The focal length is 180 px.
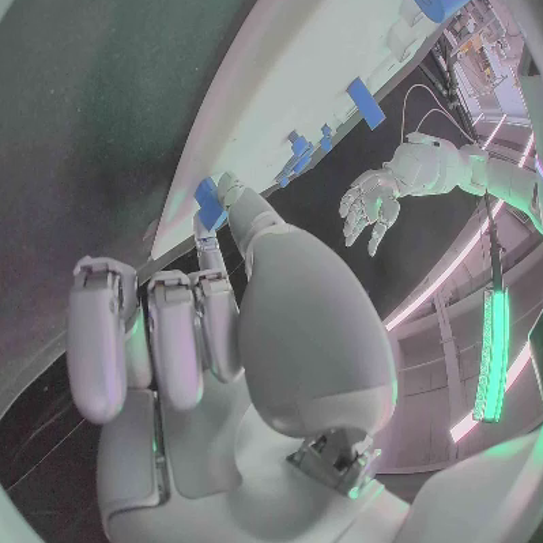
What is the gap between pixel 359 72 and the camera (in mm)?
103

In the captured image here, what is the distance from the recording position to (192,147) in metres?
0.07

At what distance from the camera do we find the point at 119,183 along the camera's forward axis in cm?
5.6

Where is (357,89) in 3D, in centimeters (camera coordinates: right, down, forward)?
(7.3, -11.6, 11.1)

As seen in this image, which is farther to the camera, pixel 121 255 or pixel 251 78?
pixel 121 255

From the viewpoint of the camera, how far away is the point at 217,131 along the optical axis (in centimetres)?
6.6

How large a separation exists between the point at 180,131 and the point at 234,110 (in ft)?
0.08

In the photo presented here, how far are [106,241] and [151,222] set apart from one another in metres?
0.04

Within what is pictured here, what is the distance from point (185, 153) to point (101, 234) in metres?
0.06

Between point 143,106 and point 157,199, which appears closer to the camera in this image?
point 143,106

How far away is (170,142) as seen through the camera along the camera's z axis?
6.3 cm

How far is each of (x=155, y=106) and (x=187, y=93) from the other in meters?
0.01

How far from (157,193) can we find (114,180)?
0.112 ft

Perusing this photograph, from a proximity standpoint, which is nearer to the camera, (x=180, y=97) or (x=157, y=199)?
(x=180, y=97)

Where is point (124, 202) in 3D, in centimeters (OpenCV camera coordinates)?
(-7.0, -2.6, 6.8)

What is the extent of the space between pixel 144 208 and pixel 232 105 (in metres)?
0.07

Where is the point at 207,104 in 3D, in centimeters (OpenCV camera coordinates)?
(-2.5, -5.4, 5.8)

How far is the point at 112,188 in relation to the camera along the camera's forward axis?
55mm

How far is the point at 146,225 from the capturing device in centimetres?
10.4

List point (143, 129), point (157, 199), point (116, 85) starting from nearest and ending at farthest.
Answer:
point (116, 85), point (143, 129), point (157, 199)

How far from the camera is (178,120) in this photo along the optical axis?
0.06m

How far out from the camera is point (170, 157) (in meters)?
0.07

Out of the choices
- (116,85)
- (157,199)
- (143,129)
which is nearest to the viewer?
(116,85)
